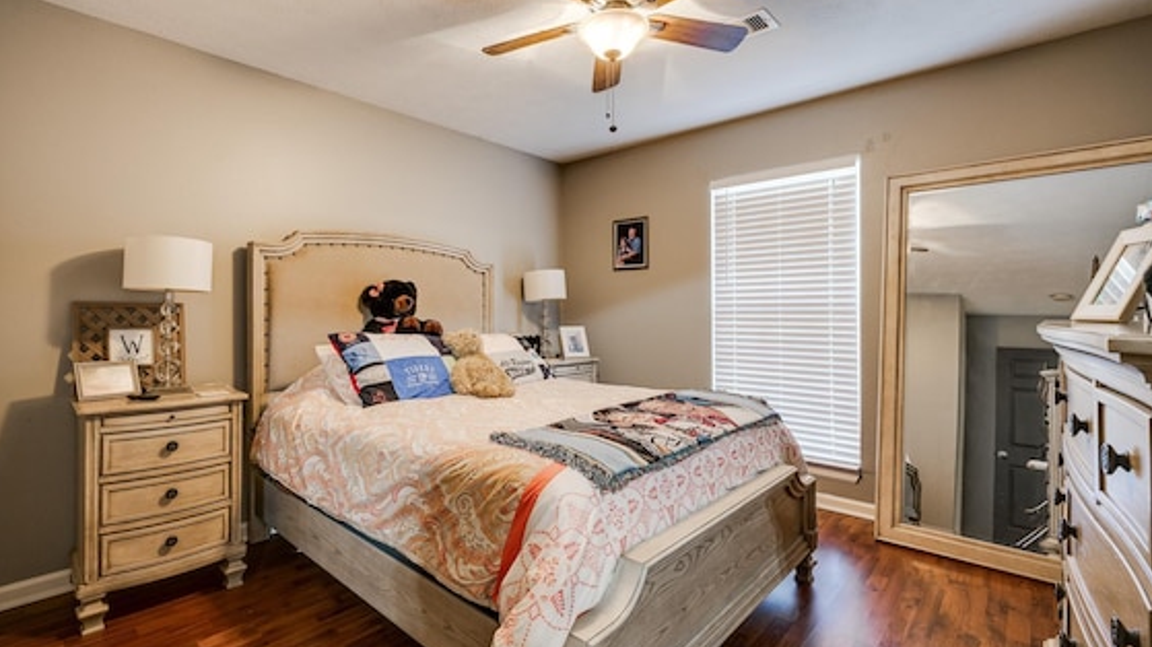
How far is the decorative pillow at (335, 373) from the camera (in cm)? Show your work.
Endpoints: (322, 343), (350, 405)
True size: about 32.9 cm
Size in pixels = sqrt((350 - 322)^2 + (405 - 343)^2) = 68 px
Focal length: about 540 px
Depth = focal length * true size / size in pixels = 540 * 32.9 / 68 = 261.3 cm
